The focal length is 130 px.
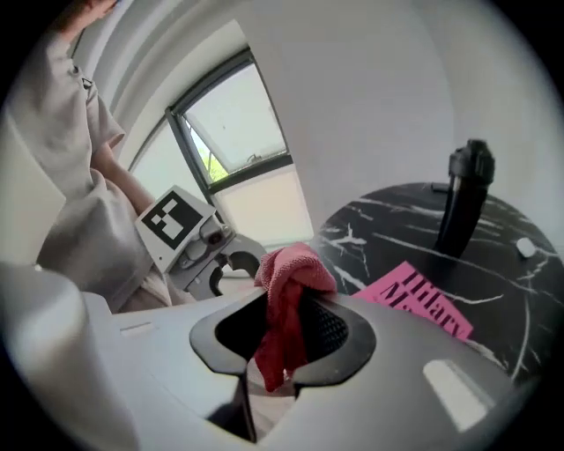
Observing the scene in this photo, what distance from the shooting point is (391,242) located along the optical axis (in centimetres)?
26.4

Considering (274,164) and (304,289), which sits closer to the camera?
(304,289)

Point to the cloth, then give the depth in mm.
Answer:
(286, 292), 92 mm

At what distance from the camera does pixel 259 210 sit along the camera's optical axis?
4.449ft

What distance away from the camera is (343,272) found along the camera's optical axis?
0.853 ft

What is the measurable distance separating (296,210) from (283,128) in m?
0.76

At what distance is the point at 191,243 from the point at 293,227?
125.8 centimetres

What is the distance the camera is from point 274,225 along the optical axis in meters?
1.42

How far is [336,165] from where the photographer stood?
2.122ft

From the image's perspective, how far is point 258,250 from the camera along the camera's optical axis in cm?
18.3

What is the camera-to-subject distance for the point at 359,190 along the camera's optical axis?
0.68m

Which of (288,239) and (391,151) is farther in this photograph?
(288,239)

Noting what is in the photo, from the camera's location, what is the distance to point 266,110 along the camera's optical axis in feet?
2.88

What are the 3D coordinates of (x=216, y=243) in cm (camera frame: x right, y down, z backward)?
(-8.4, 2.6, -15.7)

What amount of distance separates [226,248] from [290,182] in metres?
1.04

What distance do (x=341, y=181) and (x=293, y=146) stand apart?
31.9cm

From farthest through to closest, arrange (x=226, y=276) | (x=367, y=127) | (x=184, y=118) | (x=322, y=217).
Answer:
(x=226, y=276)
(x=184, y=118)
(x=322, y=217)
(x=367, y=127)

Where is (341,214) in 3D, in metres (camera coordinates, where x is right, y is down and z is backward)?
(0.200, -0.030, -0.436)
